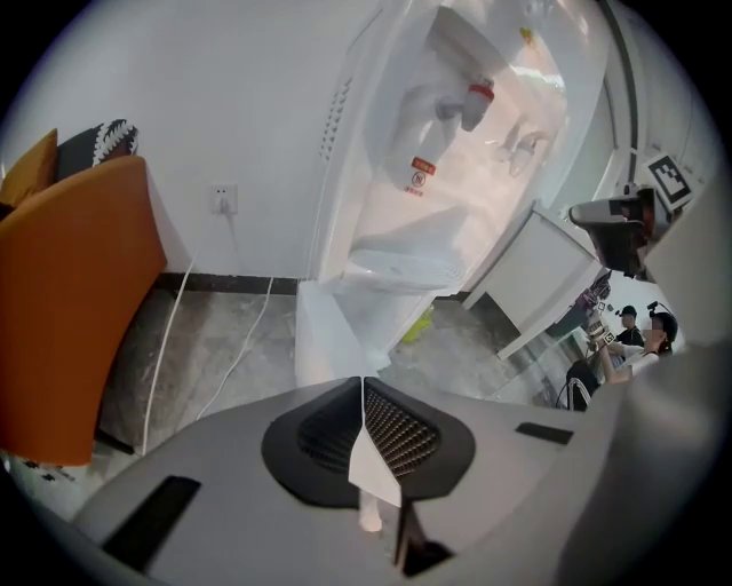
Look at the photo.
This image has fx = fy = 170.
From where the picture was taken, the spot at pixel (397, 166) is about 17 cm away.
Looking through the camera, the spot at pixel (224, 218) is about 42 cm away.
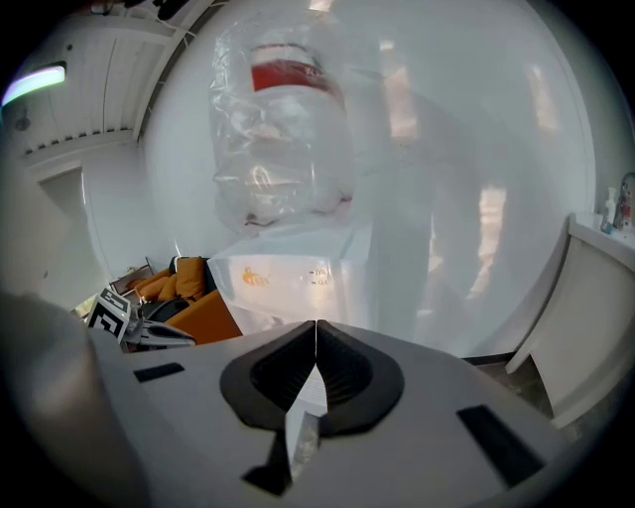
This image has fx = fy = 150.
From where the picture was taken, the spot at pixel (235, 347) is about 6 cm away.
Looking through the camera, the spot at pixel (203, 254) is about 106 cm away.
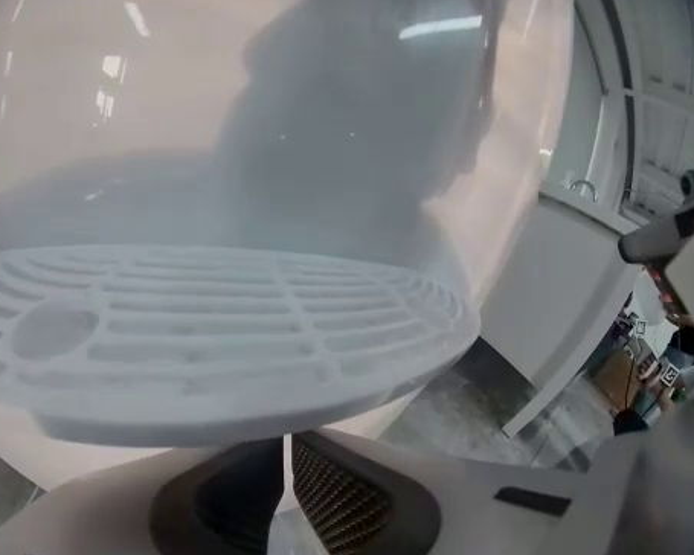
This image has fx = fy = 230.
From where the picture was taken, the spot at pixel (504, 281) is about 88 cm away.
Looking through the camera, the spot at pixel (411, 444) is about 55 cm away.
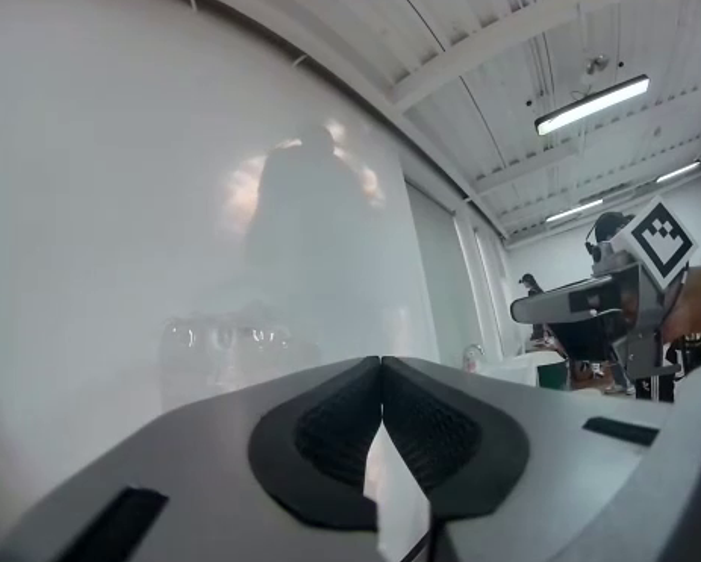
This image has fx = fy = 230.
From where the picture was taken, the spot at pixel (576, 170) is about 229 cm away.
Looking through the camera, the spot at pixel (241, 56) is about 73 cm away.
